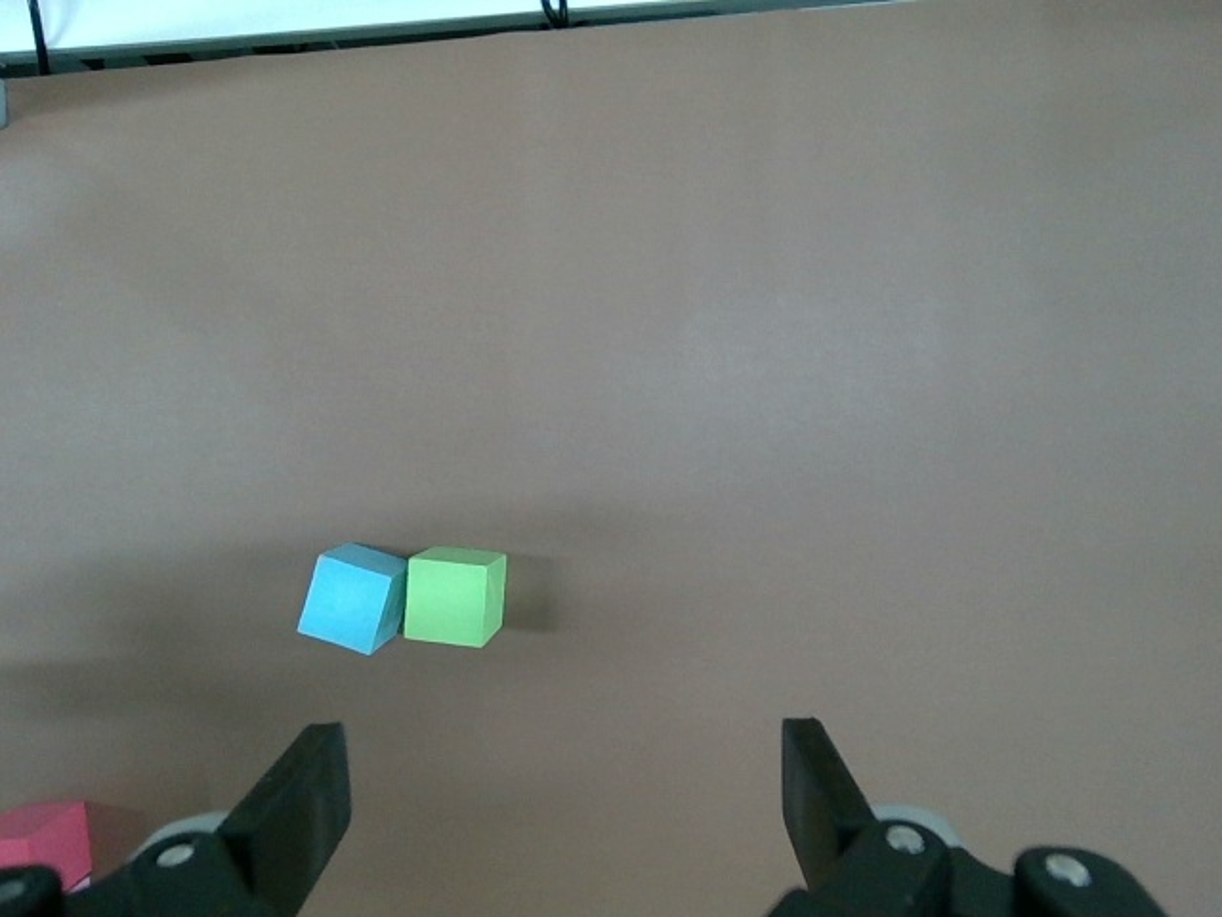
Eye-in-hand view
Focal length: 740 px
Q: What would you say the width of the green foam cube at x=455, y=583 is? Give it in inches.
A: About 2.8 inches
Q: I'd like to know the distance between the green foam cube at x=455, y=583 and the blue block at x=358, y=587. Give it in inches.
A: About 2.9 inches
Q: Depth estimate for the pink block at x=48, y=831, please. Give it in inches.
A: About 23.2 inches
